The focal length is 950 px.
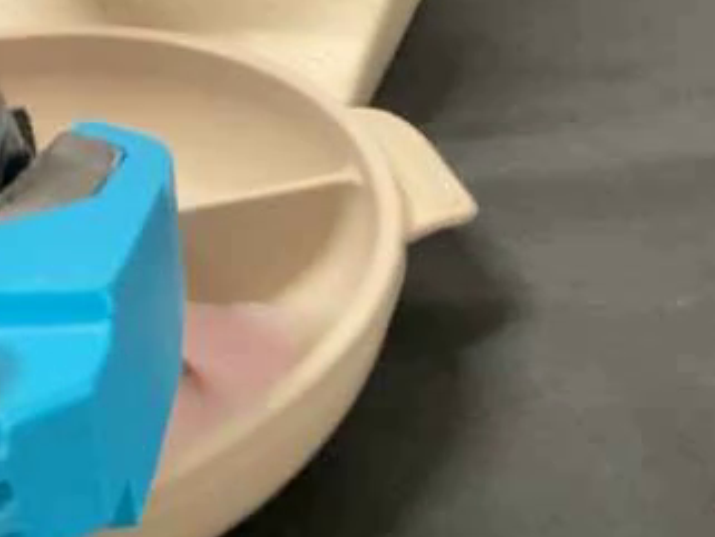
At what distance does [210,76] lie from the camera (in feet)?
0.858

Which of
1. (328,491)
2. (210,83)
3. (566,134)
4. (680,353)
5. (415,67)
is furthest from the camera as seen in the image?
(415,67)

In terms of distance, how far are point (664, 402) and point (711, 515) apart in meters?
0.033

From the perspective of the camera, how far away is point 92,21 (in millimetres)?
290

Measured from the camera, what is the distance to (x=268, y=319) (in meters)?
0.233

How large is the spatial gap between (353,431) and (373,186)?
0.057 m

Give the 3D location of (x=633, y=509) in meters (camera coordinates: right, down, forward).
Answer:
(0.060, 0.052, 0.200)

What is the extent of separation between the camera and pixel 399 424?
22.2 cm

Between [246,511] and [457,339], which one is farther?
[457,339]

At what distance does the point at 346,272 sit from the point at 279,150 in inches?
1.84

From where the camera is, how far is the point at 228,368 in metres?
0.221

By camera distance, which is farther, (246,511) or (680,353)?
(680,353)

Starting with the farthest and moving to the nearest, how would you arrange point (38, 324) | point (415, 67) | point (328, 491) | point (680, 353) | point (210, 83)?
point (415, 67)
point (210, 83)
point (680, 353)
point (328, 491)
point (38, 324)

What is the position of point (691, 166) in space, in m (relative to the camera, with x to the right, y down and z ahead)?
(0.105, -0.033, 0.294)

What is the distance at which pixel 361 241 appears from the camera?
216mm

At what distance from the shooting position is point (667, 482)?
0.204m

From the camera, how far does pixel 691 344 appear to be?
0.235 meters

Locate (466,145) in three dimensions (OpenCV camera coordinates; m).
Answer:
(0.035, -0.040, 0.308)

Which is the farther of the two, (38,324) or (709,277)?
(709,277)

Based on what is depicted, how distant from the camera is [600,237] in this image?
270 mm

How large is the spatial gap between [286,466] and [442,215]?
2.65 inches

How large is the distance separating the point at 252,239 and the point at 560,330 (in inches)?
3.19

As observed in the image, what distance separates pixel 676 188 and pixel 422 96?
0.311 ft
